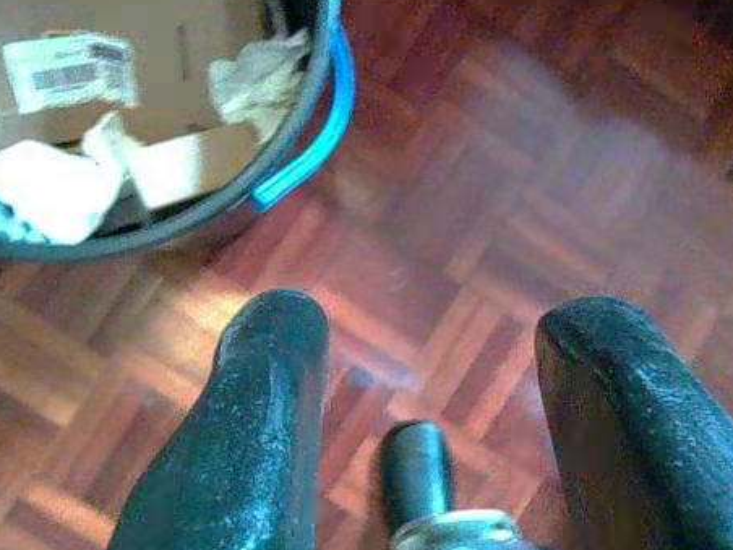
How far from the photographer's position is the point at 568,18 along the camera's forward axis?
70.3 cm

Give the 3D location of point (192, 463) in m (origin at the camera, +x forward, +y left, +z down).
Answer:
(0.063, 0.017, 0.018)

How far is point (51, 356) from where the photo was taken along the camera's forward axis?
2.051 feet

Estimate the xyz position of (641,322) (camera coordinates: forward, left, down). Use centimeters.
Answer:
(8.6, -3.7, 0.6)

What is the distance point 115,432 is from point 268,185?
0.327 meters

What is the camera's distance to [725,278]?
68.4cm

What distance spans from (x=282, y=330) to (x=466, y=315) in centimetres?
58.3

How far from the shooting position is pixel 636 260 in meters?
0.677

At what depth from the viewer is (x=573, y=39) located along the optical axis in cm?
70.0

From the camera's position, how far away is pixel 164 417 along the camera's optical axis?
0.615 meters

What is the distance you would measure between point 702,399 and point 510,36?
0.687 m

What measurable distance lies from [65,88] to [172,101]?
68 millimetres

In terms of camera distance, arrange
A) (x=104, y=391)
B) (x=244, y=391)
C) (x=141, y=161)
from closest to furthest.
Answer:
(x=244, y=391) < (x=141, y=161) < (x=104, y=391)

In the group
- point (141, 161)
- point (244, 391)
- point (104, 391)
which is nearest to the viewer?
point (244, 391)

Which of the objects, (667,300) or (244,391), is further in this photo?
(667,300)

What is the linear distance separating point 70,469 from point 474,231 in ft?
1.474

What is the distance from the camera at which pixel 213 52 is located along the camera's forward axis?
1.479 feet

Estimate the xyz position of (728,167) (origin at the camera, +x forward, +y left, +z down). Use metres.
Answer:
(0.699, -0.395, -0.117)

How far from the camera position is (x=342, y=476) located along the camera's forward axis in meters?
0.631

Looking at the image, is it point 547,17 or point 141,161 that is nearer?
point 141,161

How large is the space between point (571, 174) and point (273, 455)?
2.179 ft

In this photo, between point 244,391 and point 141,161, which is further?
point 141,161

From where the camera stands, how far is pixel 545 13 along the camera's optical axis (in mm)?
701
